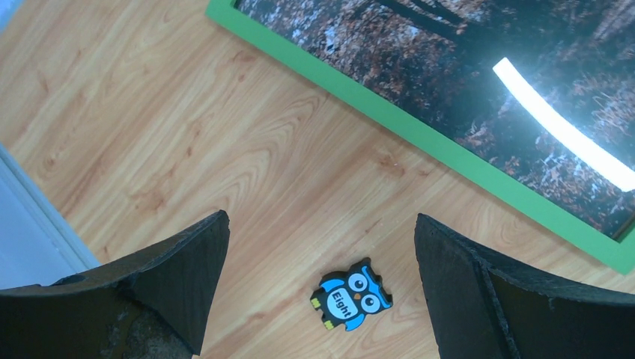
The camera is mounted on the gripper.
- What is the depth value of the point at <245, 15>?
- about 31.2 cm
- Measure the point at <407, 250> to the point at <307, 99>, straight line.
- about 17.6 cm
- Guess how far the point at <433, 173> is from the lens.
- about 30.1 cm
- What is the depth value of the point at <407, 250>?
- about 31.0 cm
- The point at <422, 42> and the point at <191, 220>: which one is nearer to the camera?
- the point at <422, 42>
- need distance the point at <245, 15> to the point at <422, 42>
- about 17.0 cm
